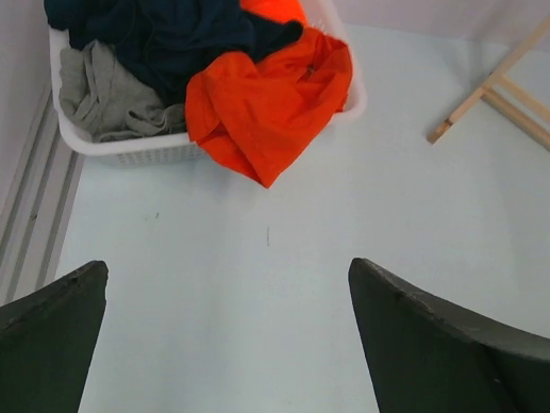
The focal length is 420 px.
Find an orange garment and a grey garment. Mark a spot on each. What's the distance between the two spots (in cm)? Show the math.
Orange garment: pixel (262, 103), depth: about 39.5 cm
Grey garment: pixel (107, 92), depth: about 43.3 cm
Difference across the image: about 16.0 cm
Depth difference = 43.3 - 39.5 = 3.8 cm
Straight-line distance = sqrt(difference across the image^2 + depth difference^2) = sqrt(16.0^2 + 3.8^2) = 16.4 cm
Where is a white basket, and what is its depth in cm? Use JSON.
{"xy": [132, 148], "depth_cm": 42.9}
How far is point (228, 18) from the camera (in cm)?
47.1
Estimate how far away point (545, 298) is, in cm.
51.8
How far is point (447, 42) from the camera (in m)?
0.67
